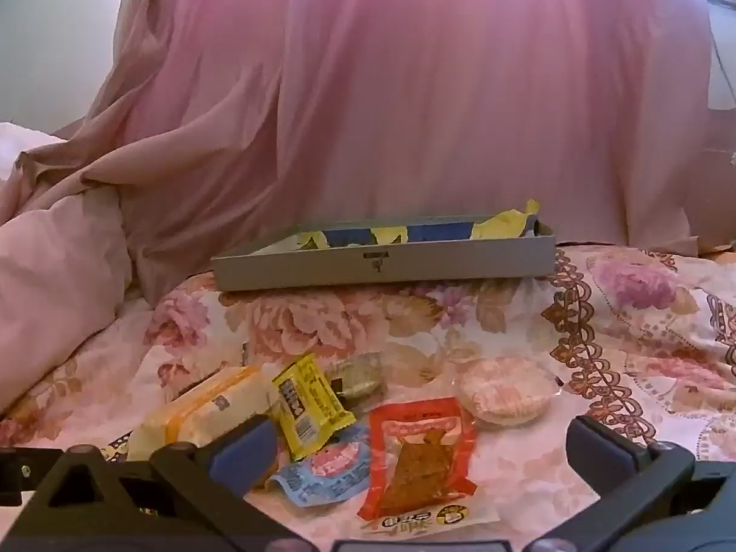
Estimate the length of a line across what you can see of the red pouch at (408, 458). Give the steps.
Physical size ≈ 6.9 cm
Edge pixels: (371, 463), (471, 452)
Apparent size = √((471 - 371)² + (463 - 452)²) = 101 px
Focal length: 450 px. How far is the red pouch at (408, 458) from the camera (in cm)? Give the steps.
Distance from the camera = focal length × physical size / apparent size = 450 × 6.9 / 101 = 30.7 cm
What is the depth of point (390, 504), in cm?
24.3
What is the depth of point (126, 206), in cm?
51.5
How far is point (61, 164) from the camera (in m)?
0.49
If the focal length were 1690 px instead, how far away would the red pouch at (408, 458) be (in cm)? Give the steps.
Distance from the camera = focal length × physical size / apparent size = 1690 × 6.9 / 101 = 115.5 cm
